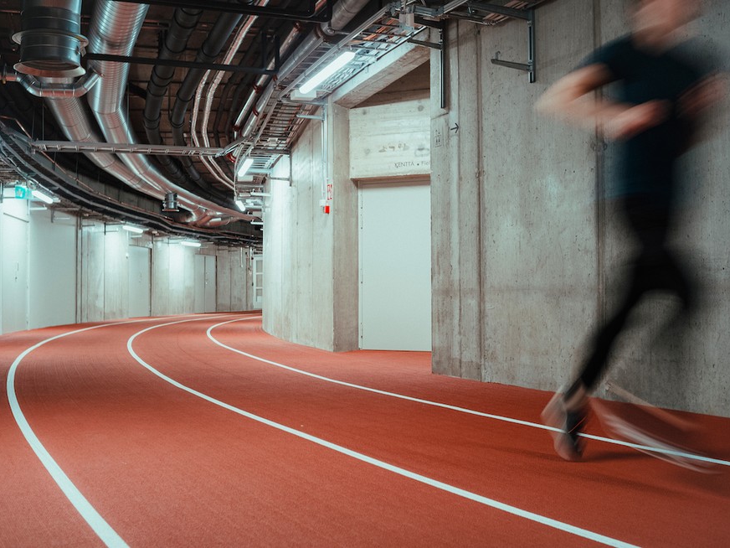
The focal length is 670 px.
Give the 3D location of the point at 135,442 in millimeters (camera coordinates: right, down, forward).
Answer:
(-1885, 1377, 5475)

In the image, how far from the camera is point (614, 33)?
7448mm

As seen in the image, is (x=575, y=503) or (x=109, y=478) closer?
(x=575, y=503)

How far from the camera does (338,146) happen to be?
1457 centimetres

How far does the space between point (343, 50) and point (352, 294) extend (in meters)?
5.56

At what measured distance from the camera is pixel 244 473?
174 inches

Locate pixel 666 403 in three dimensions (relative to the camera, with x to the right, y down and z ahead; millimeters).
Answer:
(3058, 1310, 6723)

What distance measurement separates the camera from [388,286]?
1482cm

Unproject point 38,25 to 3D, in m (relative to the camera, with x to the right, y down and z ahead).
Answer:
(-4.30, -3.27, 8.81)

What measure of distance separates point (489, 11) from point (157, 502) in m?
7.35

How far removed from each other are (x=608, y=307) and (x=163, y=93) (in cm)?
1176

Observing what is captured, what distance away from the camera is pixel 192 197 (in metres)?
26.6

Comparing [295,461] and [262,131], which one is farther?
[262,131]

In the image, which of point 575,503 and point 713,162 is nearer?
point 575,503

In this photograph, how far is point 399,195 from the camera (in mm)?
14869

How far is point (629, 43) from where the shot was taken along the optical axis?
410cm

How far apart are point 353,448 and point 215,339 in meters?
13.5

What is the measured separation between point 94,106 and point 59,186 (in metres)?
8.45

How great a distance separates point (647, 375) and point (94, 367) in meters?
8.89

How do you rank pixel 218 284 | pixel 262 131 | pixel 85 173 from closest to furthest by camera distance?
pixel 262 131
pixel 85 173
pixel 218 284

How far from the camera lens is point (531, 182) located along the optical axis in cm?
855

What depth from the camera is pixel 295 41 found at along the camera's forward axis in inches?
501

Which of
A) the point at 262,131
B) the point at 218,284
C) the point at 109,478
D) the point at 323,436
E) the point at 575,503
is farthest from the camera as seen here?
the point at 218,284
